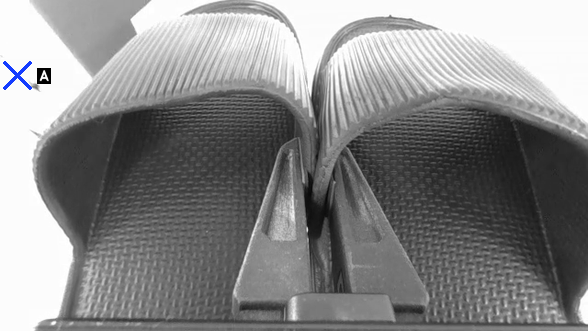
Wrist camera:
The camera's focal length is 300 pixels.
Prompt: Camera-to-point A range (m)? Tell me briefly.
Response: Roughly 0.476 meters.

